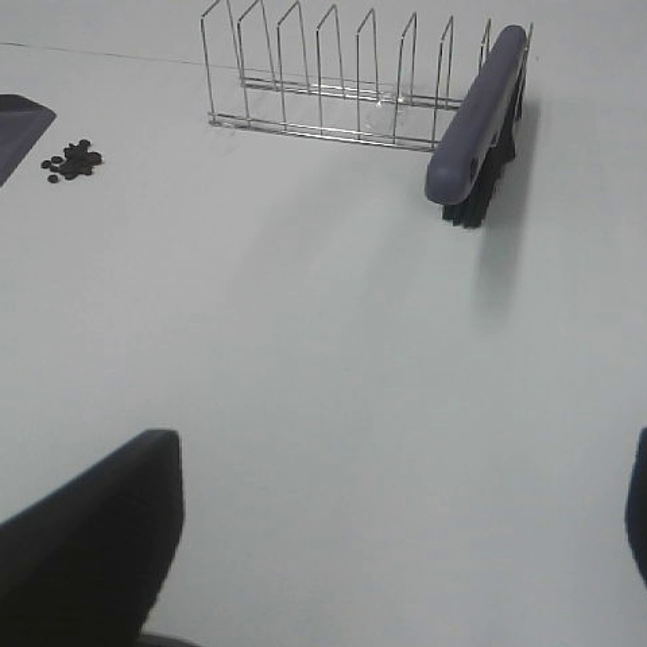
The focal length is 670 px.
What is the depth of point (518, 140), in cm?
65.4
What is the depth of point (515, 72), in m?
0.538
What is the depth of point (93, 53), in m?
0.739
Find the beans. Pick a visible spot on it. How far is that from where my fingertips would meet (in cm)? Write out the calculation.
Where the fingertips would meet: at (406, 475), depth ≈ 12.0 cm
Beans: at (72, 161), depth ≈ 59.8 cm
Forward = object depth - fingertip depth = 59.8 - 12.0 = 47.8 cm
Right of the fingertips ≈ -29.3 cm
Down from the fingertips ≈ -15.4 cm
Straight-line distance = √(forward² + right² + down²) = √(47.8² + (-29.3)² + (-15.4)²) = 58.1 cm
